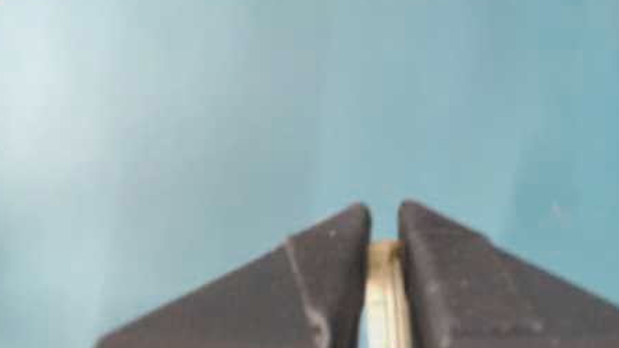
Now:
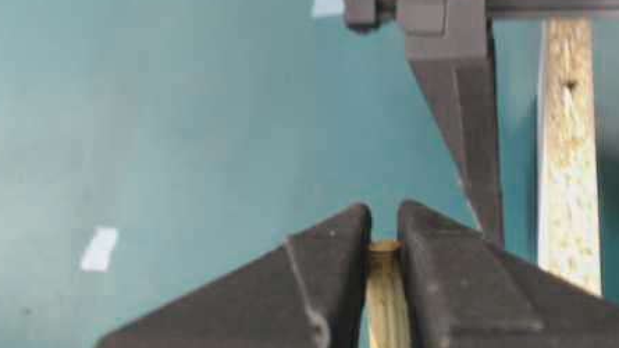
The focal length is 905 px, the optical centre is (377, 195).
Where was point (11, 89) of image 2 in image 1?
[137, 23]
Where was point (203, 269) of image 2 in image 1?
hidden
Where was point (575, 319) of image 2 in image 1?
on the gripper
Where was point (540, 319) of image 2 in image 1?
on the gripper
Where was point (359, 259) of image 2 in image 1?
on the gripper
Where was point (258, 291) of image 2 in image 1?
on the gripper
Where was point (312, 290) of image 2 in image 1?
on the gripper
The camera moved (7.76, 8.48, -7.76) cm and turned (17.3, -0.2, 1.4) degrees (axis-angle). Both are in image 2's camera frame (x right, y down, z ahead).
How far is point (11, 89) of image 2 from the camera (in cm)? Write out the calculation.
Match in image 1: (137, 23)
Lens distortion: small
Without the rotation = (137, 23) rotated by (-17.3, 0.2, -1.4) degrees = (142, 305)
Parallax in y = 305 − 89 = 216 px
Pixels from centre = 305 − 195 = 110 px
Depth = (focal length × move down − pixels from centre × move ahead) / parallax = (905 × 8.48 − 110 × (-7.76)) / 216 = (7674.4 − (-853.6)) / 216 = 8528 / 216 = 39.5 cm
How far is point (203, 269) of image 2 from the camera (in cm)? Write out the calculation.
Match in image 1: hidden, so can't triangulate
Depth by eye ≈ 33.9 cm
